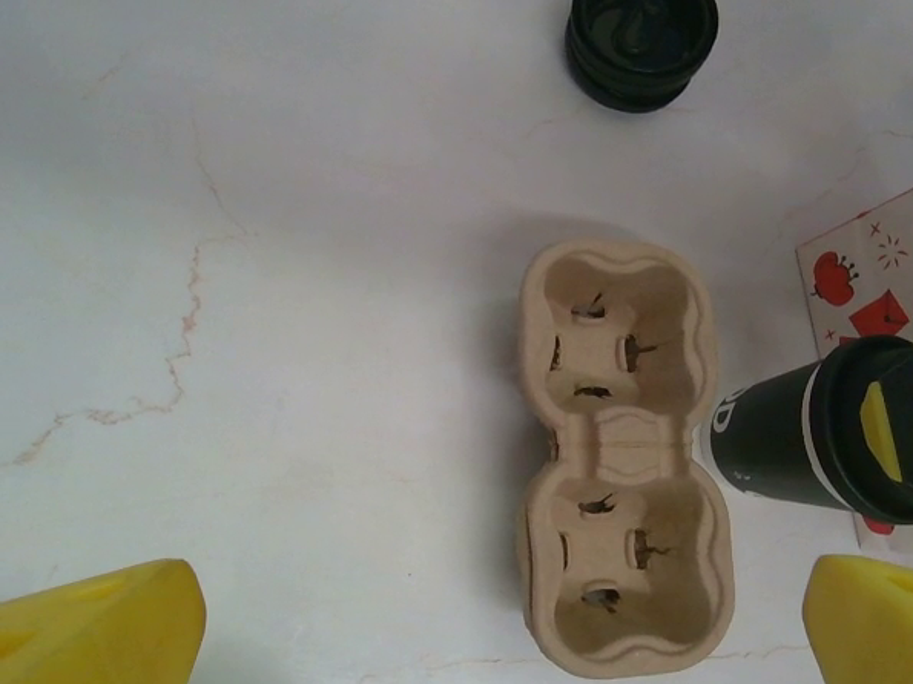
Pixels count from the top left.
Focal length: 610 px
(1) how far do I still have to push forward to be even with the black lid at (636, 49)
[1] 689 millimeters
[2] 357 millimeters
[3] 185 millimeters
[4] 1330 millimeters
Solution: 2
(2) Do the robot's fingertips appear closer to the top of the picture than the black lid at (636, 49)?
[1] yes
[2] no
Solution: 2
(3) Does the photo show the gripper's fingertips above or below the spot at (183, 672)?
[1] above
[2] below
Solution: 1
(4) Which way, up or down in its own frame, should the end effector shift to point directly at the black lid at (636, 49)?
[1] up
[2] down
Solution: 1
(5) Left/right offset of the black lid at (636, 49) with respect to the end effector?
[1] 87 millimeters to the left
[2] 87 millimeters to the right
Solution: 2
